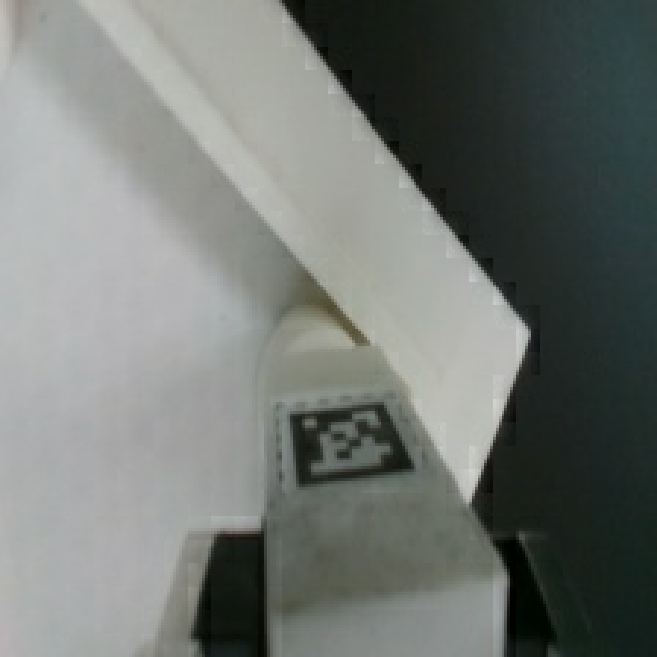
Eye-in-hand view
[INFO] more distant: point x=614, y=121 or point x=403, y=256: point x=614, y=121
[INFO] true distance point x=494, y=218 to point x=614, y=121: 51 mm
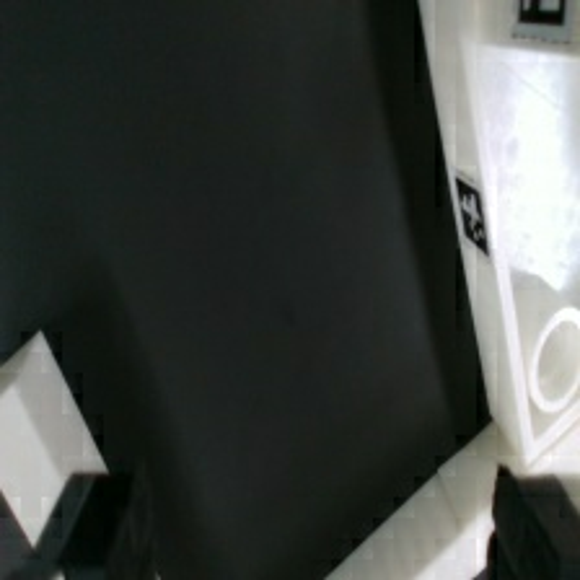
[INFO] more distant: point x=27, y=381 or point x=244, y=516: point x=244, y=516
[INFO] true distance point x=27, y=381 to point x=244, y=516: 111 mm
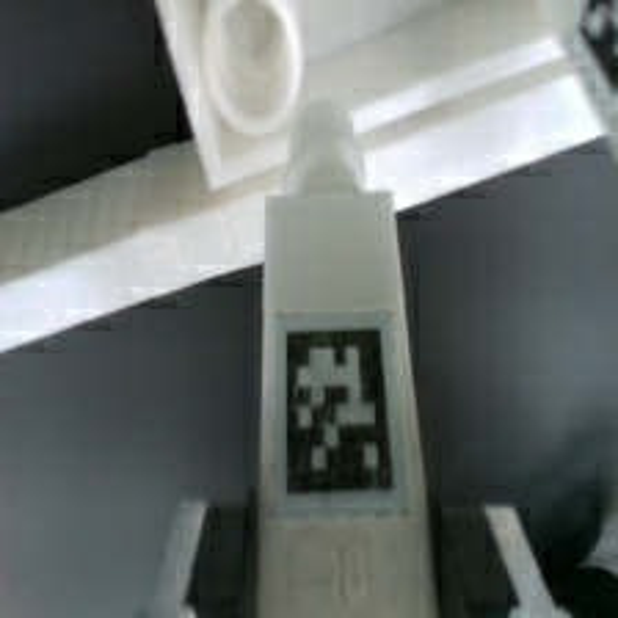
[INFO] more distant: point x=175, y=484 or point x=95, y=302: point x=175, y=484
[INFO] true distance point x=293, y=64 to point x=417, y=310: 133 mm
